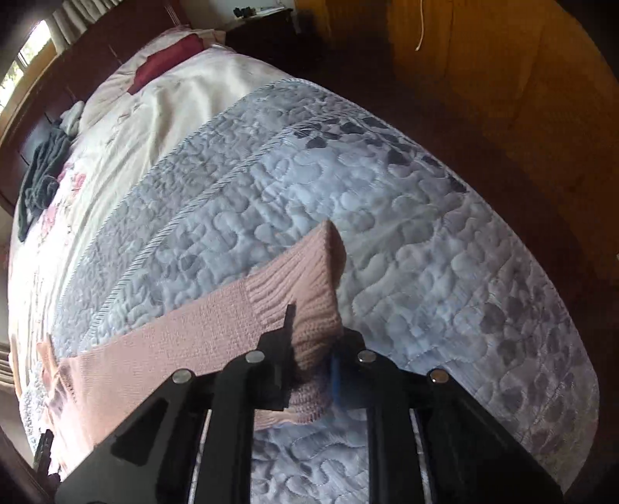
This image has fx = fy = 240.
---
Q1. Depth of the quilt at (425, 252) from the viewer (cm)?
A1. 15.0

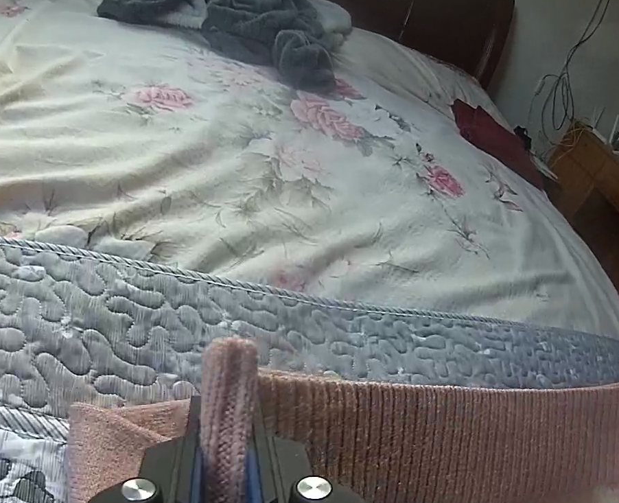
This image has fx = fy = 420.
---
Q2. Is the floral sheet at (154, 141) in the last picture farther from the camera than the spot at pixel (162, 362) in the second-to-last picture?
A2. yes

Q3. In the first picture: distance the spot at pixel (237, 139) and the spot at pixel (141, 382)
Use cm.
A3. 27.8

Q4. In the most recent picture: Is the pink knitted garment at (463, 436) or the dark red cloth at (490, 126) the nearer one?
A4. pink knitted garment

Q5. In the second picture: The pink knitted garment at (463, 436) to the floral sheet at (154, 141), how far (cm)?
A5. 47.2

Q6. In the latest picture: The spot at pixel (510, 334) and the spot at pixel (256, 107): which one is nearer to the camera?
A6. spot at pixel (510, 334)

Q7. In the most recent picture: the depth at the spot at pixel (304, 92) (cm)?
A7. 80.5

